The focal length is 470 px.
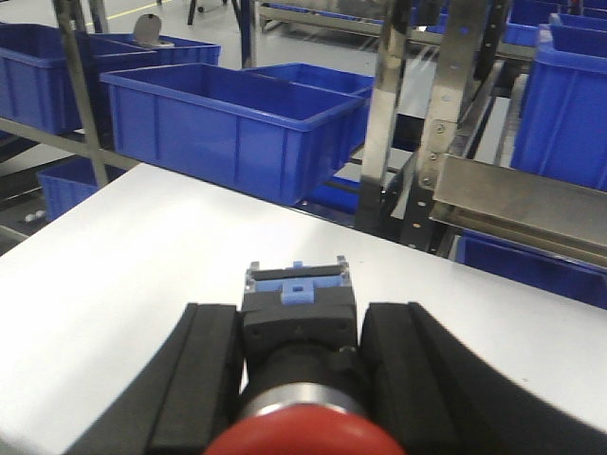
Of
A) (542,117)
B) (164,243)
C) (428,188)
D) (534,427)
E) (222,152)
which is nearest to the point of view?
(534,427)

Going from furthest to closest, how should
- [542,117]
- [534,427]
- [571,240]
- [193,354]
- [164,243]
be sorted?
[164,243]
[571,240]
[542,117]
[193,354]
[534,427]

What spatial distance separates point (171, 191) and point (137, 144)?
230mm

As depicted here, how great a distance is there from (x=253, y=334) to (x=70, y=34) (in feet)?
3.343

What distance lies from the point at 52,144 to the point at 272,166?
2.016 ft

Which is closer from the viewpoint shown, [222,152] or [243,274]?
[243,274]

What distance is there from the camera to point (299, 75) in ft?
5.196

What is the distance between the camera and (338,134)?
0.998 m

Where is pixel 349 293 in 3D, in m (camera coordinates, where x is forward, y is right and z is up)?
(0.119, 0.012, -0.021)

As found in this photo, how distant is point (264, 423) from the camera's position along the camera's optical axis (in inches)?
2.88

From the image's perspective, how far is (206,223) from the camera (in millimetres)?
769

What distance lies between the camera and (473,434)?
7.1cm

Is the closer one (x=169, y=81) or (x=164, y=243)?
(x=164, y=243)

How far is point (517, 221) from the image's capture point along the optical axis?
0.624 m

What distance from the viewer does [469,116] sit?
797 millimetres

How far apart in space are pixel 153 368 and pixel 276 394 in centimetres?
2.4

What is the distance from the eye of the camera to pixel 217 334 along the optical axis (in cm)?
10.1

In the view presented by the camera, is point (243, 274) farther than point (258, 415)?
Yes

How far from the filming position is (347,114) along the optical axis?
1.005 m

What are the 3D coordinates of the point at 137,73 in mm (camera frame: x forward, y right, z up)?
(1055, -370, 312)

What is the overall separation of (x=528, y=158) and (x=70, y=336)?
612mm

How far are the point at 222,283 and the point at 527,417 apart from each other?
61.1 cm

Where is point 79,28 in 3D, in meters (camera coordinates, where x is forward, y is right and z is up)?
(0.942, -0.444, 0.367)
